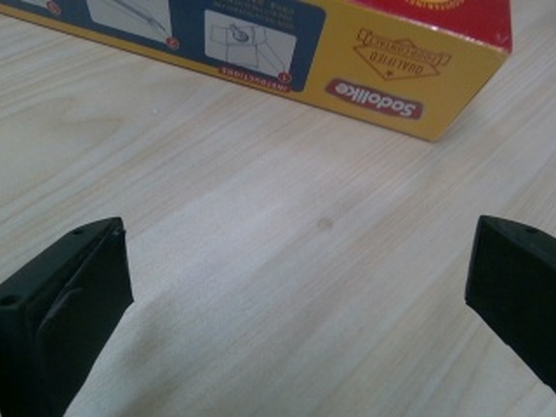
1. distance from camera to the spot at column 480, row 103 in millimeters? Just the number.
193
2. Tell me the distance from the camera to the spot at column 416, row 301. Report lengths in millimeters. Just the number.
140
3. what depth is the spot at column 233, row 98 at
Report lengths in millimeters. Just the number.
166
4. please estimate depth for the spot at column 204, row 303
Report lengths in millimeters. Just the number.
126
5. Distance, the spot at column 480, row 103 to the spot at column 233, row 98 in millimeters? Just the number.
124
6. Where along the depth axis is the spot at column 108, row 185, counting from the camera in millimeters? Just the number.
138
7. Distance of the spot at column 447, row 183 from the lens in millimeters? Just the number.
167
